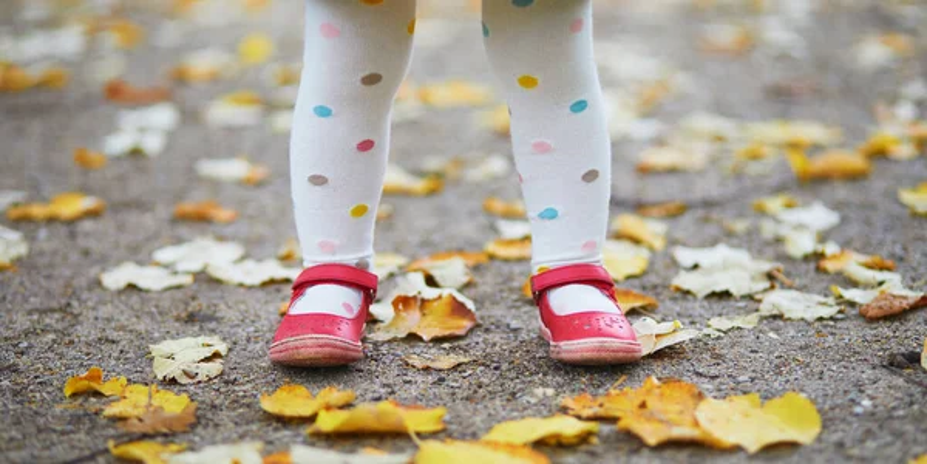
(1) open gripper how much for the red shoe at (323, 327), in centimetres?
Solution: 6.0
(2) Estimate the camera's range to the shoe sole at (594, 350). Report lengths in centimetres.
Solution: 91.3
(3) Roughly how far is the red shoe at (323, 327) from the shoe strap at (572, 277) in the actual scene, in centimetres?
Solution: 17.6
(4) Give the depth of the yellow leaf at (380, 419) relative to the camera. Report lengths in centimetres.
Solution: 82.9
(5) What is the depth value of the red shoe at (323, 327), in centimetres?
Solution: 92.9
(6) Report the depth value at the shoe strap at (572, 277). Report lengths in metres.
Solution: 0.950
